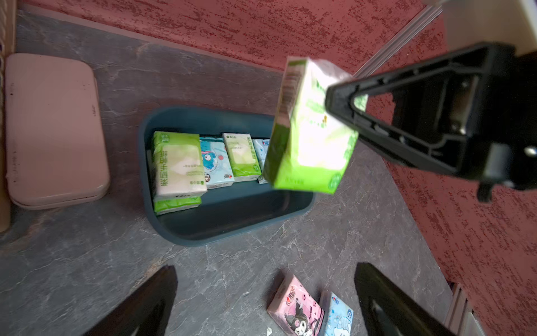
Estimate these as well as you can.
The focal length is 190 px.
Lining up the fingers on the green packet at pixel (x=312, y=141) means moving them 28 mm to the right and 48 mm up.
In the gripper's forward direction, the gap from the tips to the green packet at pixel (x=312, y=141) measures 48 mm.
Ignoring sideways offset, the pink case at pixel (x=56, y=161) is ahead of the fingertips along the gripper's pointing direction by 105 mm.
With respect to the fingers, the pink case at pixel (x=56, y=161) is located on the left.
On the wrist cam picture, the pink case at pixel (x=56, y=161) is away from where the fingers aim, vertically, by 9 mm up.
